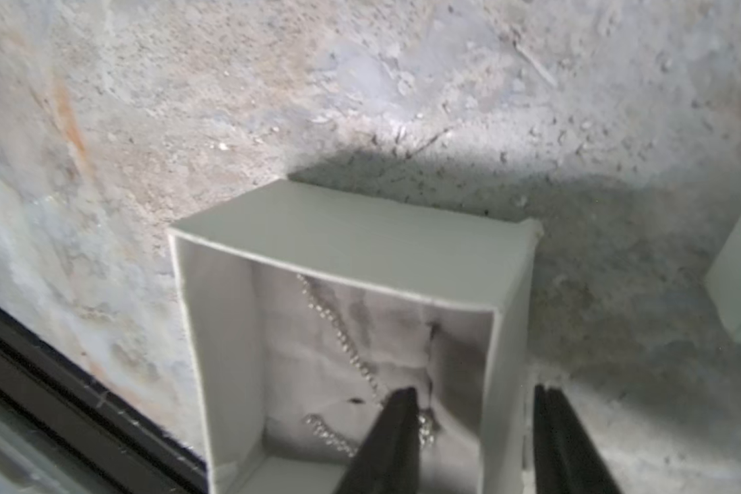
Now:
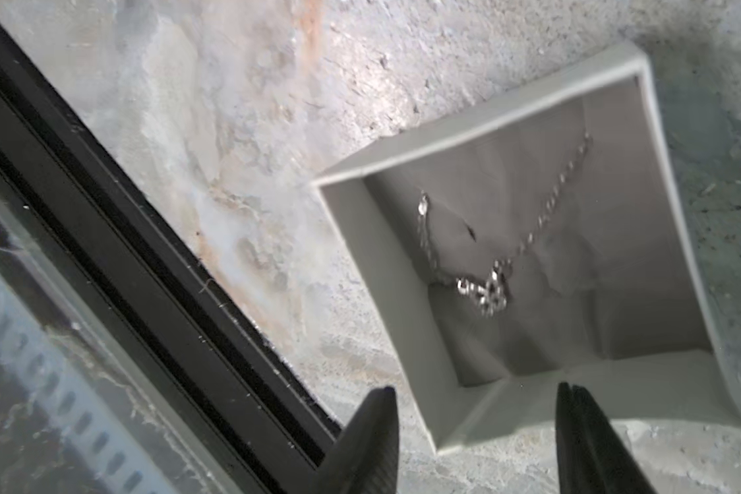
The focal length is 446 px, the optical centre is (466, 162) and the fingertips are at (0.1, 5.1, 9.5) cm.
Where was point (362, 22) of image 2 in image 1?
[104, 114]
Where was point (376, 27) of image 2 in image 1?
[114, 112]
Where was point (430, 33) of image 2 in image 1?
[149, 98]
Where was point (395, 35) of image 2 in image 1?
[129, 112]
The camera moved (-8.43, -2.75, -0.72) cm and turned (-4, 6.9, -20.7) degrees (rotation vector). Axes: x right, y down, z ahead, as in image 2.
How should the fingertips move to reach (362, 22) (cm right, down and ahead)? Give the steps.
Match in image 1: (104, 114)
Lens distortion: small
With the camera's turn undone = (104, 114) rotated by (4, -6.9, 20.7) degrees = (50, -78)
Parallax in x = 50 - 362 = -312 px
Pixels from centre = 50 - 466 = -416 px
Depth = (focal length * move right - pixels from centre * move ahead) / parallax = (446 * (-8.43) - (-416) * (-0.72)) / (-312) = (-3759.78 - 299.52) / (-312) = -4059.3 / (-312) = 13.0 cm
Right of the camera ~ -3.1 cm
Down from the camera ~ -3.8 cm
Offset = (right, down, depth) - fingertips = (-3.1, -3.8, 13.0) - (0.1, 5.1, 9.5) = (-3.2, -8.9, 3.5) cm
Is that point where the fingertips would close? no
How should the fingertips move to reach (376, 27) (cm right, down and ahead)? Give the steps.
Match in image 1: (114, 112)
Lens distortion: small
With the camera's turn undone = (114, 112) rotated by (4, -6.9, 20.7) degrees = (63, -75)
Parallax in x = 63 - 376 = -313 px
Pixels from centre = 63 - 466 = -403 px
Depth = (focal length * move right - pixels from centre * move ahead) / parallax = (446 * (-8.43) - (-403) * (-0.72)) / (-313) = (-3759.78 - 290.16) / (-313) = -4049.94 / (-313) = 12.9 cm
Right of the camera ~ -2.6 cm
Down from the camera ~ -3.6 cm
Offset = (right, down, depth) - fingertips = (-2.6, -3.6, 12.9) - (0.1, 5.1, 9.5) = (-2.7, -8.7, 3.4) cm
Is that point where the fingertips would close? no
